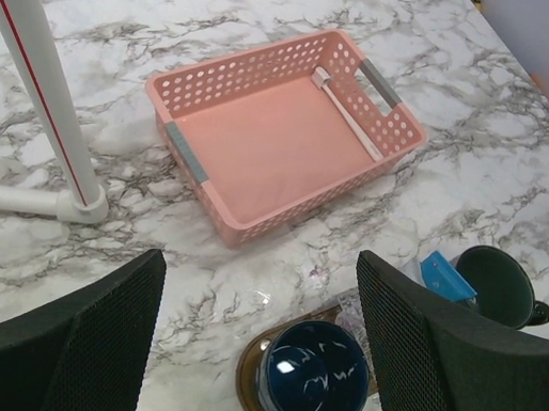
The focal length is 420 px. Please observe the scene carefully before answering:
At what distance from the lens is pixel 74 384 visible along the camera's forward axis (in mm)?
86

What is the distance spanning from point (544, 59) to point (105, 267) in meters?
0.852

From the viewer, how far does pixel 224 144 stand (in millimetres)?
548

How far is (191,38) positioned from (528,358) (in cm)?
65.2

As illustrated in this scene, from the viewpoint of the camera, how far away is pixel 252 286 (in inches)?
18.73

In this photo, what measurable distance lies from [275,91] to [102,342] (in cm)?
55.1

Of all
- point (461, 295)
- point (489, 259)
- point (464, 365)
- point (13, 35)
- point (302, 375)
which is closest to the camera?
point (464, 365)

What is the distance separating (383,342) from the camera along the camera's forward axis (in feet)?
0.370

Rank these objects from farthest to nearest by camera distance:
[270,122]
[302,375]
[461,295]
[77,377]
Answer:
[270,122], [302,375], [461,295], [77,377]

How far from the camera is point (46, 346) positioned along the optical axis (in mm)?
76

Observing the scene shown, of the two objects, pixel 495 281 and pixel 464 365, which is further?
pixel 495 281

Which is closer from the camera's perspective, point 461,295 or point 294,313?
point 461,295

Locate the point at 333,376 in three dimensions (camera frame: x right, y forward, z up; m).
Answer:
(0.055, 0.389, -0.160)

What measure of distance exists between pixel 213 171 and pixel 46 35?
0.298m

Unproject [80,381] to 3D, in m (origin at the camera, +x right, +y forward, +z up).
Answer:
(-0.041, 0.088, -0.037)

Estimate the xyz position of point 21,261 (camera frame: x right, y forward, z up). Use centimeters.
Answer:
(-25.9, 42.8, -5.7)

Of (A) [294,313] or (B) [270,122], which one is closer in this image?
(A) [294,313]

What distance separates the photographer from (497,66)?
78.2 centimetres

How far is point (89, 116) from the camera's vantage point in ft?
1.713

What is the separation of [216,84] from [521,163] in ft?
1.666

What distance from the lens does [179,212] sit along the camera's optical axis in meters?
0.494

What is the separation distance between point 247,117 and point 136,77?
6.27 inches

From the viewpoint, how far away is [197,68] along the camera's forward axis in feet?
1.616
